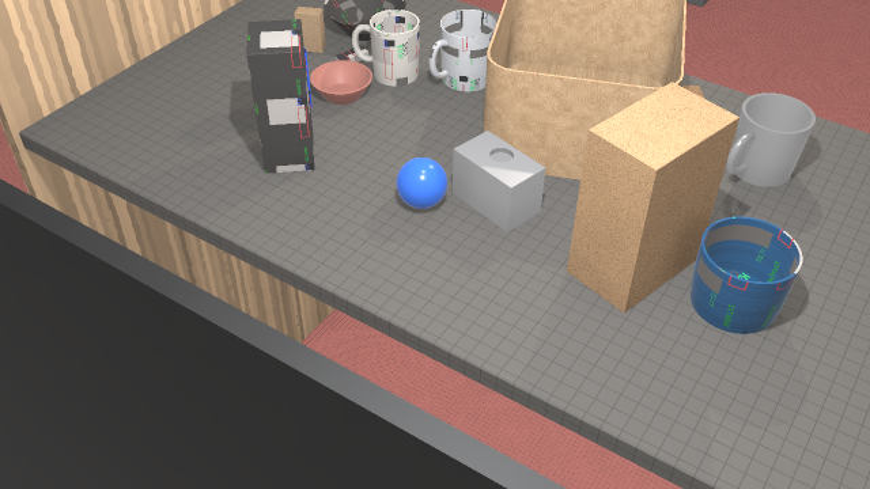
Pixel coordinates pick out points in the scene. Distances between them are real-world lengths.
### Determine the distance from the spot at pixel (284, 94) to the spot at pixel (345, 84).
25.2 cm.

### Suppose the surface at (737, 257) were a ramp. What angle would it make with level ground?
85°.

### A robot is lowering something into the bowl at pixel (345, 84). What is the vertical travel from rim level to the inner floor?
2.9 cm.

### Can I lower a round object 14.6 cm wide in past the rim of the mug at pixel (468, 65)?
No.

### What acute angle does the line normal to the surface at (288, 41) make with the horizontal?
90°.

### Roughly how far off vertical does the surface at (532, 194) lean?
0°.

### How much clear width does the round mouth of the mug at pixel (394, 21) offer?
6.9 cm.

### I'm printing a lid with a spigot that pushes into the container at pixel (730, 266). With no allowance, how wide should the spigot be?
10.4 cm.

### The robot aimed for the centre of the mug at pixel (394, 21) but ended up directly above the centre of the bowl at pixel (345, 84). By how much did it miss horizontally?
9.9 cm.

